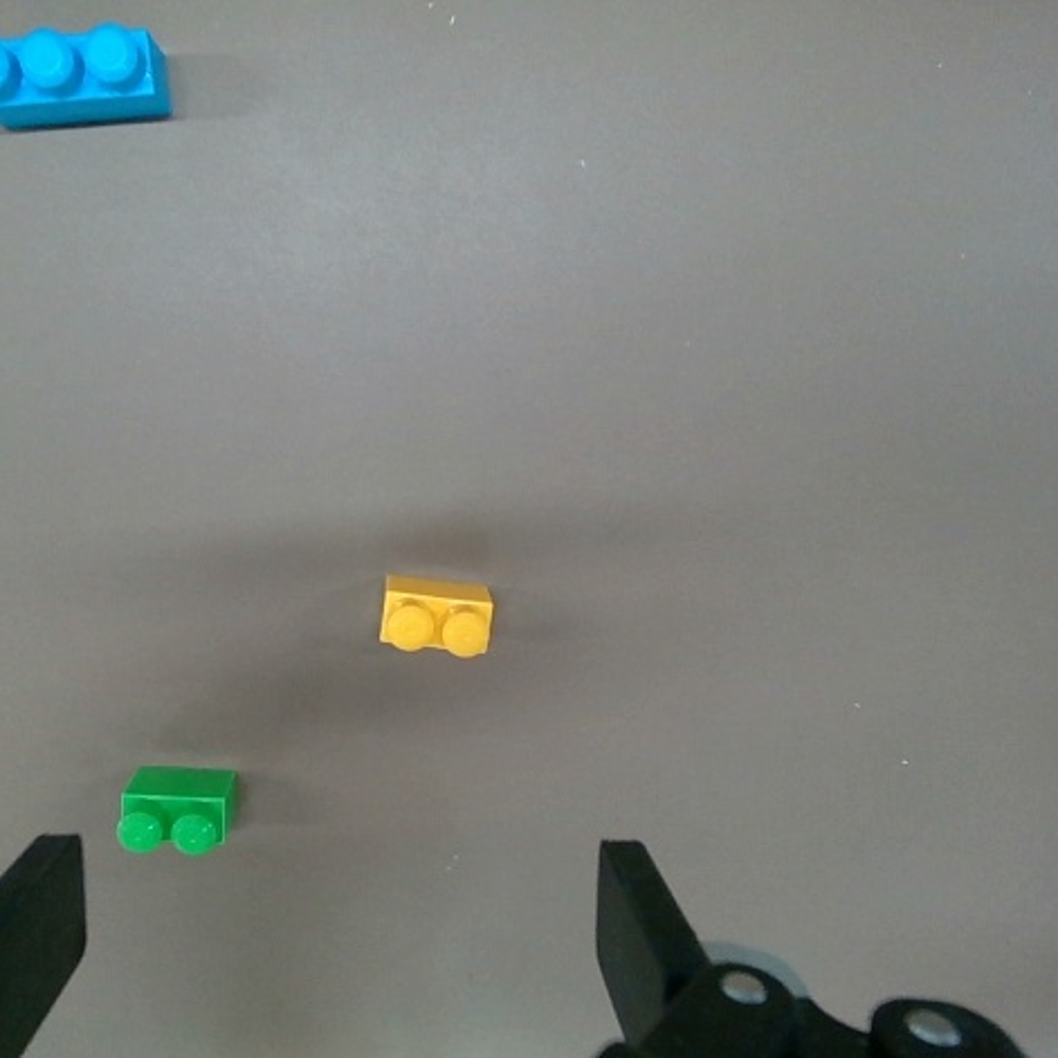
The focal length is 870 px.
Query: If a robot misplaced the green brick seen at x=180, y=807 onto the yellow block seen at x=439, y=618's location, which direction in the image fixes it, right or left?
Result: left
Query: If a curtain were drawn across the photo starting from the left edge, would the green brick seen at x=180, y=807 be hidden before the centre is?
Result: yes
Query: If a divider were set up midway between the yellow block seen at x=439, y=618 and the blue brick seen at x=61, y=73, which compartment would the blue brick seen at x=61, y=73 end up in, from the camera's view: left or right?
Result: left
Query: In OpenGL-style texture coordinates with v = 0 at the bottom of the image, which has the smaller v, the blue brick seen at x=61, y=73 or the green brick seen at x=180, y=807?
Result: the green brick
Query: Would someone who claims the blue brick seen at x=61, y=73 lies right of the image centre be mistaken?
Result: yes
